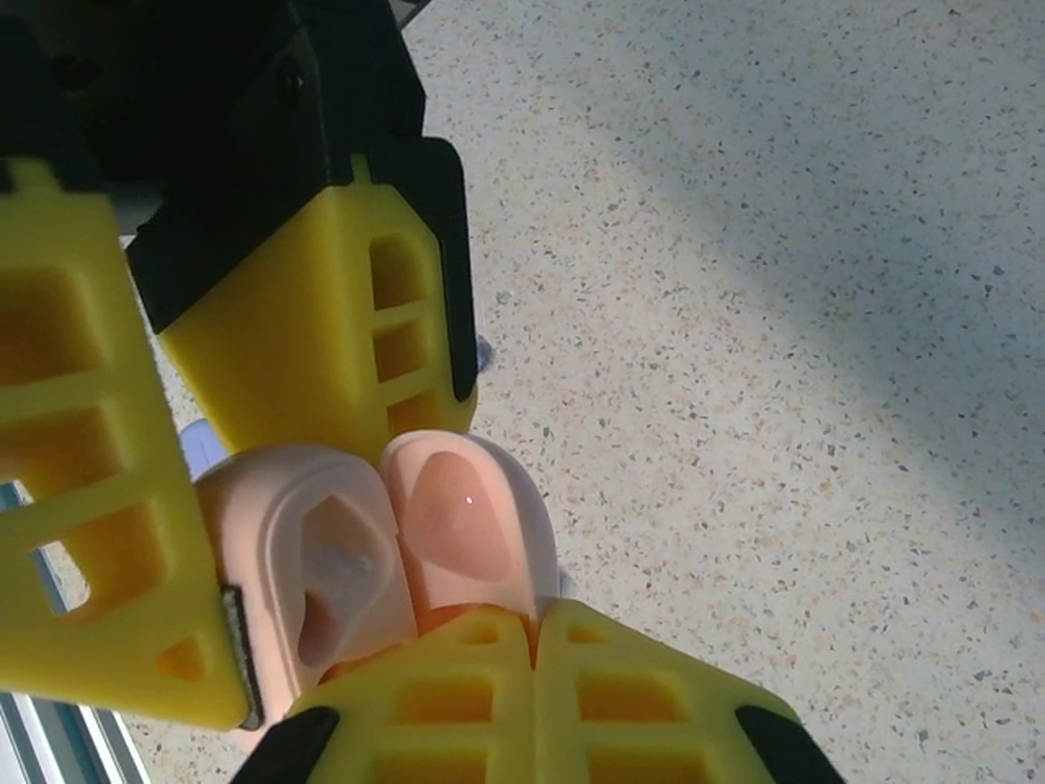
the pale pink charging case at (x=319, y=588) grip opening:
20 mm
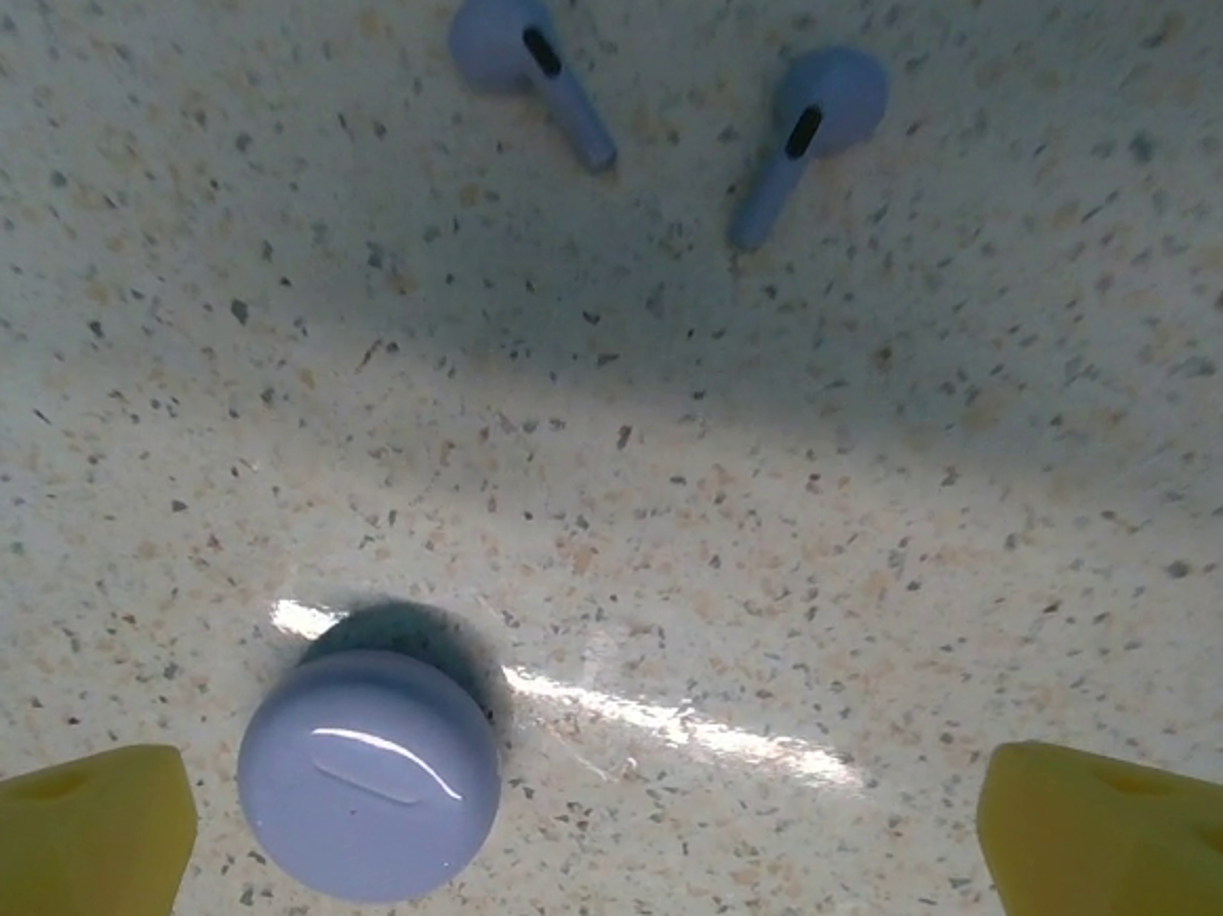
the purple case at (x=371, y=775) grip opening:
48 mm
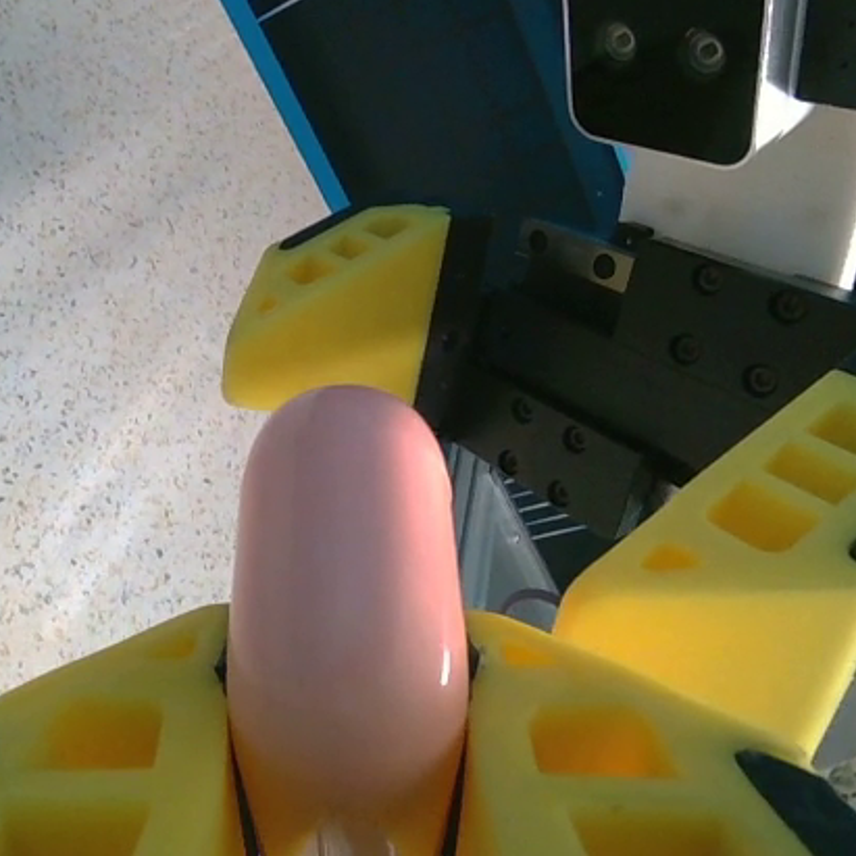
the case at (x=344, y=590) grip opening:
19 mm
